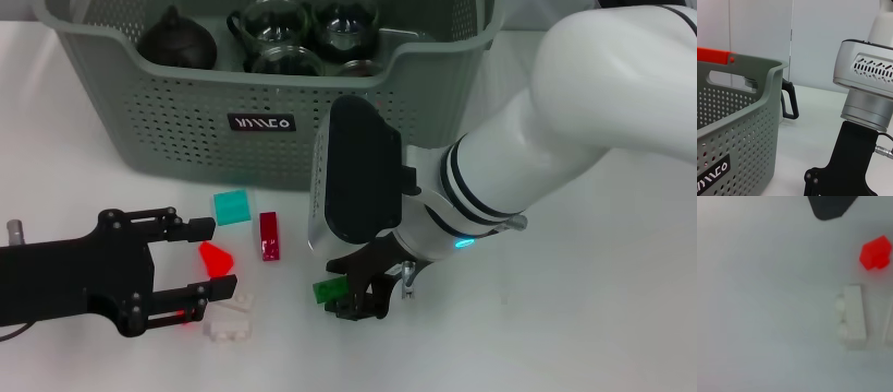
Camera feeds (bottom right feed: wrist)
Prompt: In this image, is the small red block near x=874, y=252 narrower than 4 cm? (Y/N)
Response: Y

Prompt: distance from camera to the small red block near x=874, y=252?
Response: About 8.5 in from the camera.

